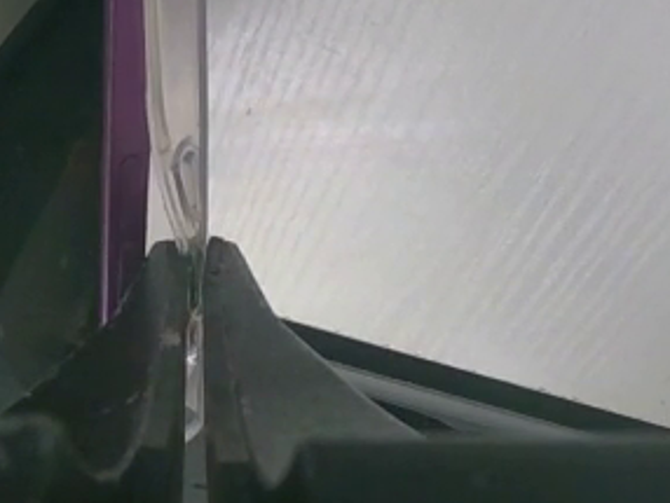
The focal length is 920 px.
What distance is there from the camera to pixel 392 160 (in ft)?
0.716

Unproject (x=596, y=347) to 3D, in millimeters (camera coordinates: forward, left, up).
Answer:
(267, -70, -25)

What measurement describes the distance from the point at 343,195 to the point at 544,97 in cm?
5.4

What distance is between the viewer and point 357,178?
22.4cm

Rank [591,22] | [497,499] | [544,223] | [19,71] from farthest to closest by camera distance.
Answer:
[544,223] → [591,22] → [19,71] → [497,499]

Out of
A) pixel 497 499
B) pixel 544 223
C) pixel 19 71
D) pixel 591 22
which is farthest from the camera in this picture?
pixel 544 223

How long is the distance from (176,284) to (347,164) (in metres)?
0.107

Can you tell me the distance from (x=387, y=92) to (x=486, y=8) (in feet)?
0.096

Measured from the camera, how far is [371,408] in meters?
0.084

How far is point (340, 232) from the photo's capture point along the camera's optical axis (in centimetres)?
23.8

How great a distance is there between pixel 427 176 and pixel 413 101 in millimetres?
23

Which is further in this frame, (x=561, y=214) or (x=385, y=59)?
(x=561, y=214)

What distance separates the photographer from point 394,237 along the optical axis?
23.8 centimetres

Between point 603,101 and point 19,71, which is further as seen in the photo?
point 603,101

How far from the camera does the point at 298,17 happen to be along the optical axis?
19.0 centimetres

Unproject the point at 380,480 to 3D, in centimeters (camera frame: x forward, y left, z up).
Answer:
(3.5, -0.1, -0.8)

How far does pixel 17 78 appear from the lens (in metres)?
0.149

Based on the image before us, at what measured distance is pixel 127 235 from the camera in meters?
0.146

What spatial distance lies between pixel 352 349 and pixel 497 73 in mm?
107

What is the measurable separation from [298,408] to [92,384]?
0.020 meters

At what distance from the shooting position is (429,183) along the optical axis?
223mm

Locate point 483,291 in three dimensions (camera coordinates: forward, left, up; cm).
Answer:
(25.2, -3.8, -1.0)
